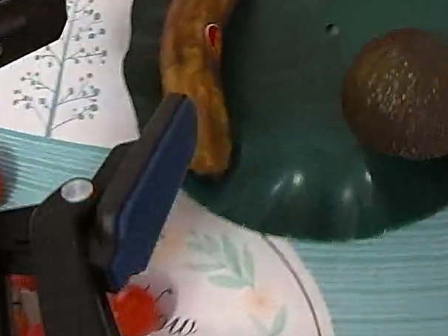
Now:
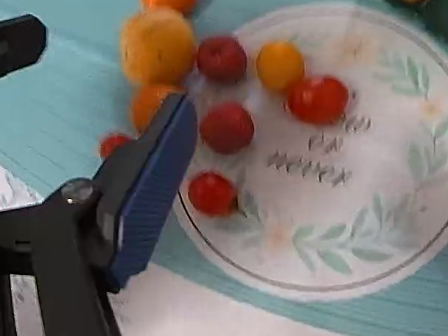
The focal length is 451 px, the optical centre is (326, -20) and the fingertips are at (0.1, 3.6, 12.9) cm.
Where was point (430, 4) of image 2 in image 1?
[227, 177]
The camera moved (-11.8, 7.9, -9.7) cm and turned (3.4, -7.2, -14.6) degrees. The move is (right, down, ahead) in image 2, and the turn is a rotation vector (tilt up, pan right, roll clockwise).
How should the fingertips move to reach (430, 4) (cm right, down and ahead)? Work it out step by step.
Same point in image 1: (227, 177)
Lens distortion: large, but it has little effect on this depth
Without the rotation = (227, 177) rotated by (-3.4, 7.2, 14.6) degrees = (233, 179)
Disparity in x = 233 - 430 = -197 px
Pixels from centre = 233 - 326 = -93 px
Depth = (focal length · move right - pixels from centre · move ahead) / disparity = (451 · (-11.8) - (-93) · (-9.7)) / (-197) = (-5321.8 - 902.1) / (-197) = -6223.9 / (-197) = 31.6 cm
Right of the camera = (x - centre x) · depth / focal length = (430 - 326) · 31.6 / 451 = 7.3 cm
Down from the camera = (y - centre y) · depth / focal length = (4 - (-20)) · 31.6 / 451 = 1.7 cm
From the fingertips = (right, down, depth) - fingertips = (7.3, 1.7, 31.6) - (0.1, 3.6, 12.9) = (7.2, -1.9, 18.7) cm
Would the fingertips close on that exact spot? no
